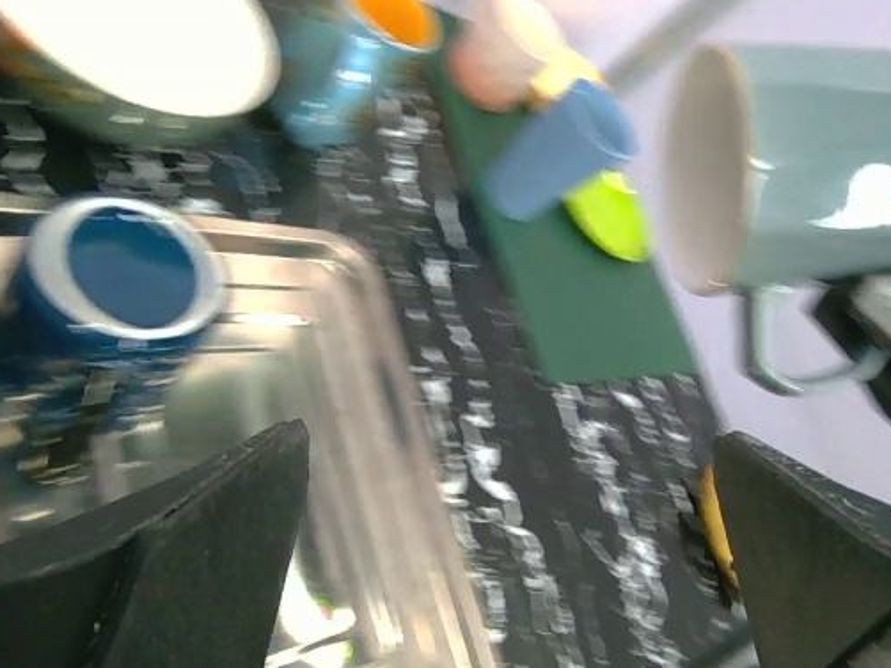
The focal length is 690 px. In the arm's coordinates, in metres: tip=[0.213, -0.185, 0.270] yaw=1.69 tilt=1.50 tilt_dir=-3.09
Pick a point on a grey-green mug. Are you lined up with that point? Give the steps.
Grey-green mug: at (822, 164)
Where the gripper would land if lowered straight down: (125, 645)
Offset right in the picture ≈ 0.060 m
Offset up in the picture ≈ 0.088 m
Picture right, in the arm's axes = (cos(yaw), sin(yaw)) = (cos(1.69), sin(1.69)) = (-0.119, 0.993)
Picture up, in the arm's axes = (-sin(yaw), cos(yaw)) = (-0.993, -0.119)
Move = offset right × picture right + offset up × picture up = 0.060 × (-0.119, 0.993) + 0.088 × (-0.993, -0.119) = (-0.095, 0.049) m
New position = tip + move = (0.213, -0.185) + (-0.095, 0.049) = (0.118, -0.136) m
Length of the move = √((-0.095)² + 0.049²) = 0.107 m
Lined up (within 0.02 m)? 0.107 ≥ 0.02, so no
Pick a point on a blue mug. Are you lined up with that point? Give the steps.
Blue mug: at (355, 34)
Where the gripper would land if lowered straight down: (125, 645)
Offset right in the picture ≈ -0.004 m
Offset up in the picture ≈ 0.359 m
Picture right, in the arm's axes = (cos(yaw), sin(yaw)) = (cos(1.69), sin(1.69)) = (-0.119, 0.993)
Picture up, in the arm's axes = (-sin(yaw), cos(yaw)) = (-0.993, -0.119)
Move = offset right × picture right + offset up × picture up = -0.004 × (-0.119, 0.993) + 0.359 × (-0.993, -0.119) = (-0.356, -0.047) m
New position = tip + move = (0.213, -0.185) + (-0.356, -0.047) = (-0.143, -0.232) m
Length of the move = √((-0.356)² + (-0.047)²) = 0.359 m
Lined up (within 0.02 m)? 0.359 ≥ 0.02, so no
